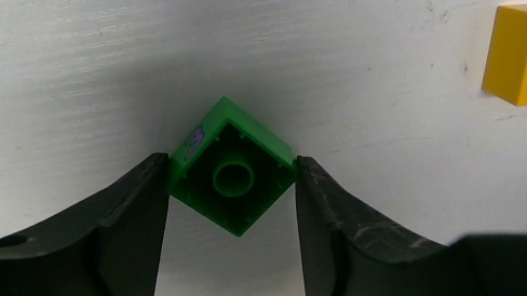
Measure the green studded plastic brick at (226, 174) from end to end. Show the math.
Real span: about 3.6 cm
Edge pixels: (196, 210), (267, 128)
Apparent span = sqrt((267 - 196)^2 + (210 - 128)^2) = 108 px
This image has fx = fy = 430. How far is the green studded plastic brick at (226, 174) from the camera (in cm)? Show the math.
Depth = focal length * real span / apparent span = 430 * 3.6 / 108 = 14.3 cm
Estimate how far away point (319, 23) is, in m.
0.14
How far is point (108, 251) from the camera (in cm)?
8.2
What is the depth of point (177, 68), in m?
0.14
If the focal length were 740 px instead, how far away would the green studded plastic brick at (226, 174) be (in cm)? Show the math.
Depth = focal length * real span / apparent span = 740 * 3.6 / 108 = 24.7 cm
